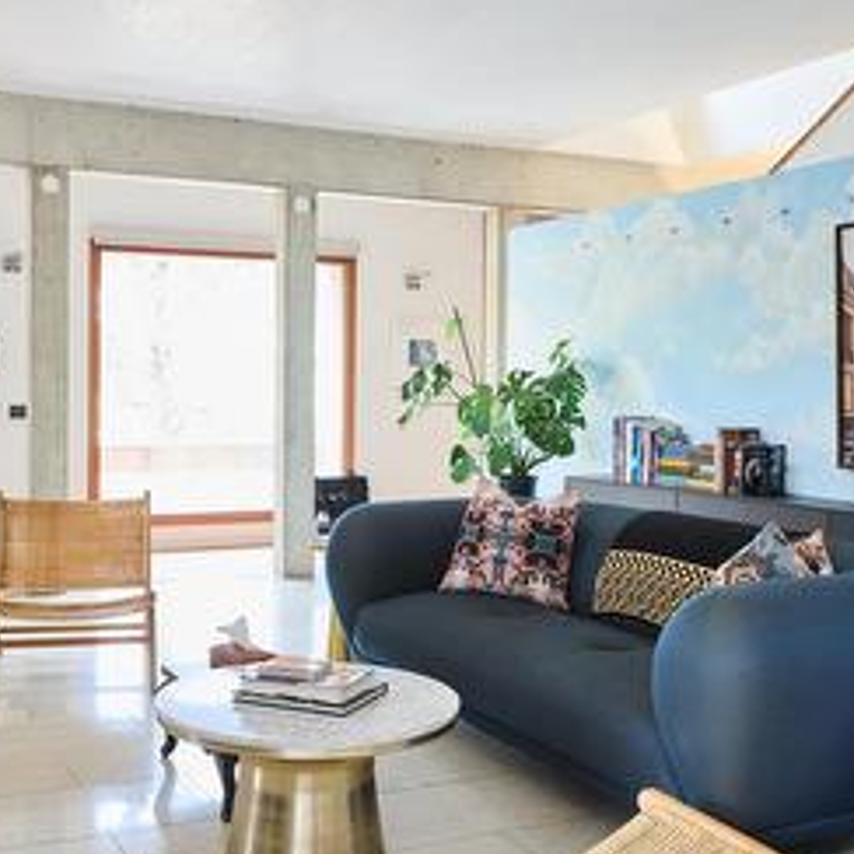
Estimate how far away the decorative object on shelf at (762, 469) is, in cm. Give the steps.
Opposite edges: (762, 441), (762, 498)
Real size ≈ 28.0 cm
Size in the image = 498 - 441 = 57 px
Focal length ≈ 1160 px
Depth = focal length * real size / size in the image = 1160 * 28.0 / 57 = 569.8 cm
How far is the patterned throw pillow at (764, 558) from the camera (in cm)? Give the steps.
Opposite edges: (711, 576), (831, 561)
Real size ≈ 34.7 cm
Size in the image = sqrt((831 - 711)^2 + (576 - 561)^2) = 121 px
Depth = focal length * real size / size in the image = 1160 * 34.7 / 121 = 332.7 cm
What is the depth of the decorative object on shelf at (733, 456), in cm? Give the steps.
Opposite edges: (738, 426), (738, 495)
Real size ≈ 34.2 cm
Size in the image = 495 - 426 = 69 px
Depth = focal length * real size / size in the image = 1160 * 34.2 / 69 = 575.0 cm
